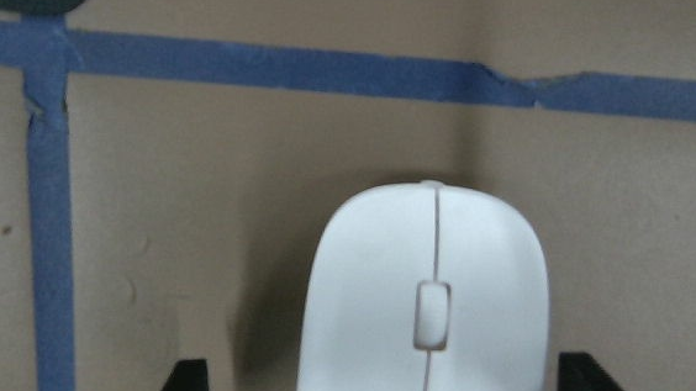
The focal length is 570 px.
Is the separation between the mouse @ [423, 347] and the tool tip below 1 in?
no
